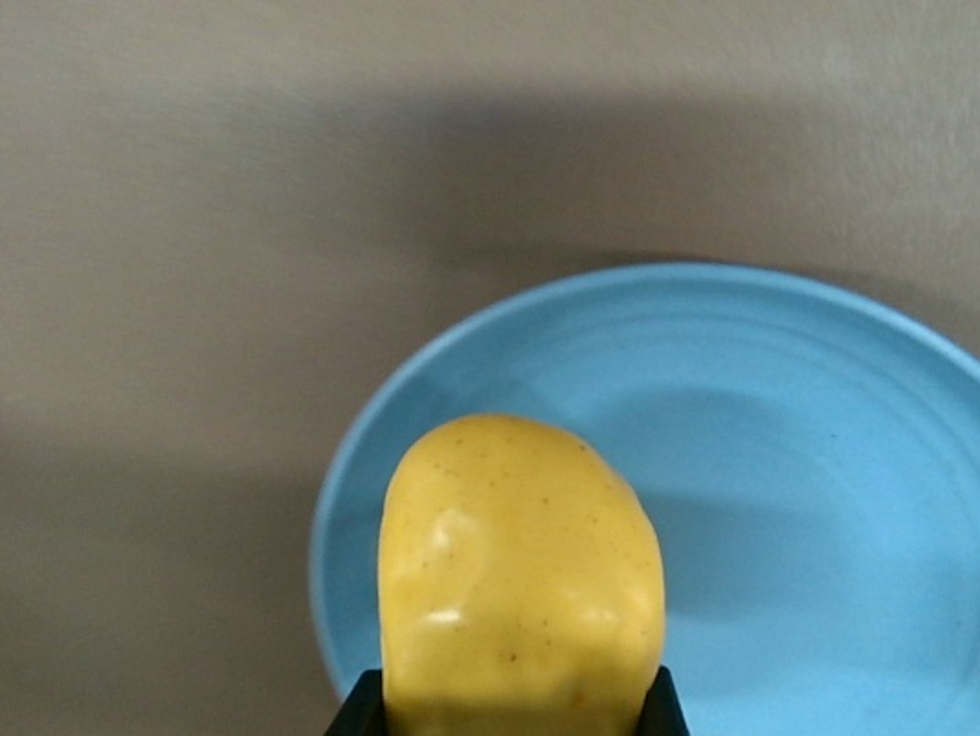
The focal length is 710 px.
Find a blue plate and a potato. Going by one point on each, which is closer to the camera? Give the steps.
Blue plate: pixel (854, 590), depth ≈ 18.3 cm
Potato: pixel (522, 615), depth ≈ 13.5 cm
Depths: 13.5 < 18.3
Answer: potato
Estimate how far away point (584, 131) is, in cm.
15.9
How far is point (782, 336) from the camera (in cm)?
16.2
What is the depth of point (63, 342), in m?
0.211
